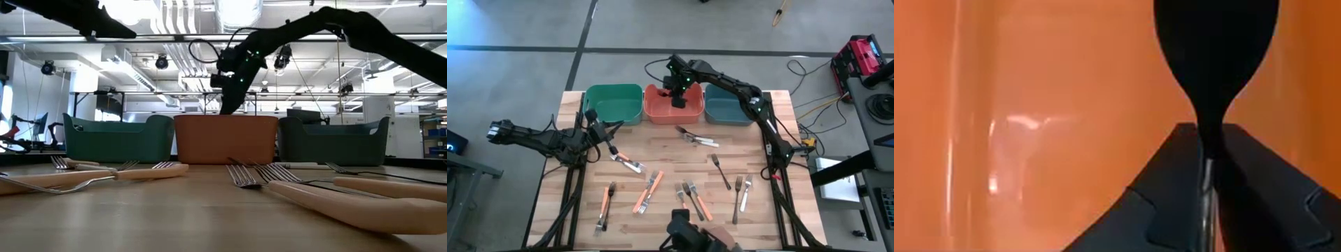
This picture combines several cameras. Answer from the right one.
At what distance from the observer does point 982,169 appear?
0.218 meters

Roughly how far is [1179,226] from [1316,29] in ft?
0.496

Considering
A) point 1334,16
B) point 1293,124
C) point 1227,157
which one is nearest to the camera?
point 1227,157

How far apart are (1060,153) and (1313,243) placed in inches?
6.44

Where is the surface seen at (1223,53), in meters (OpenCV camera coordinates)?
(0.021, -0.014, 0.098)

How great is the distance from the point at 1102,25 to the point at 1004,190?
0.079 metres

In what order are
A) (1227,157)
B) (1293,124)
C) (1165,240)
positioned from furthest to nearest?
(1293,124)
(1227,157)
(1165,240)

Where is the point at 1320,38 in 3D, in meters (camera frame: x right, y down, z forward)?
(0.079, -0.034, 0.190)

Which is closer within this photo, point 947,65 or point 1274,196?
point 1274,196

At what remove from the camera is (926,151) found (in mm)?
212

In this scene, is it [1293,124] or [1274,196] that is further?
[1293,124]

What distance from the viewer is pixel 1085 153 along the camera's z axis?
0.218 metres

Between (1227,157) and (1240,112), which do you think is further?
(1240,112)

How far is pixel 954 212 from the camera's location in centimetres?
21.8

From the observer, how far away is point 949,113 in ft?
0.720

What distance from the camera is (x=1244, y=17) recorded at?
9.7cm

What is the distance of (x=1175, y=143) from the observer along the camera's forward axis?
9.4 centimetres

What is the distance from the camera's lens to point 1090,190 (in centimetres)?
21.7

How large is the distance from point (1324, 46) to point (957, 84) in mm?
151

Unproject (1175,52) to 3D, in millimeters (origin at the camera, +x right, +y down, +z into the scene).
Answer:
(12, -15, 99)

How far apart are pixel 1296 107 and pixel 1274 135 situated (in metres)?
0.015

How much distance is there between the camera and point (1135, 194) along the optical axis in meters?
0.075

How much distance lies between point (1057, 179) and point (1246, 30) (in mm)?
136
